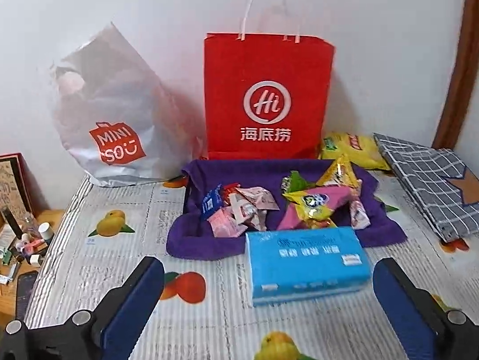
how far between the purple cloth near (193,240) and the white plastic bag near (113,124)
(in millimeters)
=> 241 mm.
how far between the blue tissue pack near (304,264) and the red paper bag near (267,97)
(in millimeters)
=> 302 mm.
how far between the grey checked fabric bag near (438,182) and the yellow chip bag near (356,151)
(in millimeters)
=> 222 mm.
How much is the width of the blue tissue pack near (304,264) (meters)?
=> 0.092 m.
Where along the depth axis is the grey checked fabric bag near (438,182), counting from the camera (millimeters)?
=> 568 mm.
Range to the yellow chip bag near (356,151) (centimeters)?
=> 60.4 cm.
